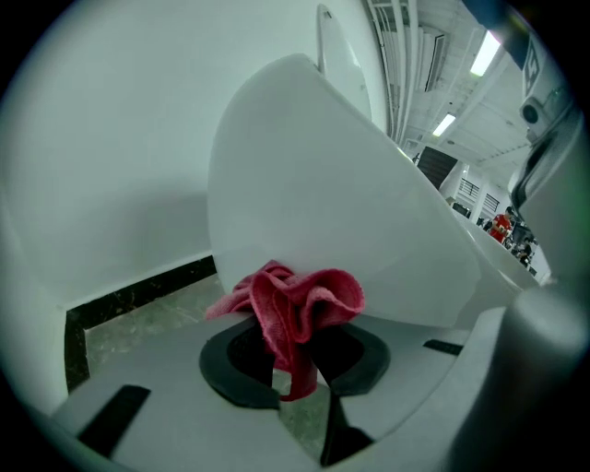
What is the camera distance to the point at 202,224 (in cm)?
39.8

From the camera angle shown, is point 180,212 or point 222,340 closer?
point 222,340

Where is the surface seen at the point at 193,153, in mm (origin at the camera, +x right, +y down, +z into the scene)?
(-261, -221, 294)

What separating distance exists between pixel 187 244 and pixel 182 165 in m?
0.23

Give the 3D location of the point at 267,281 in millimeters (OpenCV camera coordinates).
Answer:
(-15, 30, 89)

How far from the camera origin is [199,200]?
36.4 cm

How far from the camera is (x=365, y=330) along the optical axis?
6.0cm

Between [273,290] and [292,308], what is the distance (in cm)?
1.7

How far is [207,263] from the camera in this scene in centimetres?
45.3

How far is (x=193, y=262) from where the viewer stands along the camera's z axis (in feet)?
1.33

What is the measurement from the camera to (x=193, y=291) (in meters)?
0.40

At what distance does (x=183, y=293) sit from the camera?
0.38 meters

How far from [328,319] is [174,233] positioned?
0.45 m

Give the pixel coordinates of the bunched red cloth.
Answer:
(300,310)

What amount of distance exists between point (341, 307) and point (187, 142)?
1.479 feet

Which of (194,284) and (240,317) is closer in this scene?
(240,317)

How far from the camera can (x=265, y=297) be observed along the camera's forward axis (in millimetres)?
84

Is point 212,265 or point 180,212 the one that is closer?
point 180,212
